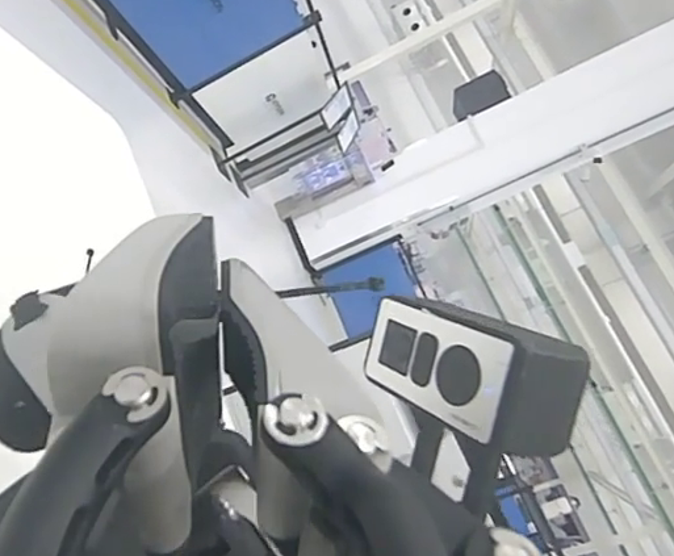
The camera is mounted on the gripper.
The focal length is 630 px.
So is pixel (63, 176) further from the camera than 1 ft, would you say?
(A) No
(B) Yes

(B) Yes

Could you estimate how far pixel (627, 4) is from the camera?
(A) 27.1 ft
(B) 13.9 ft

(B) 13.9 ft

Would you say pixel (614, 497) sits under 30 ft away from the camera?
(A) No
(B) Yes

(B) Yes

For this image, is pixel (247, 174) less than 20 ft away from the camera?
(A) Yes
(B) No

(A) Yes

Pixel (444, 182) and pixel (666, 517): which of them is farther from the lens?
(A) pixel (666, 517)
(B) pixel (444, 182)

(A) pixel (666, 517)

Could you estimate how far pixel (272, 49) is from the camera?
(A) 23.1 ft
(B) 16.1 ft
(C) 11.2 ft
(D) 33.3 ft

(C) 11.2 ft

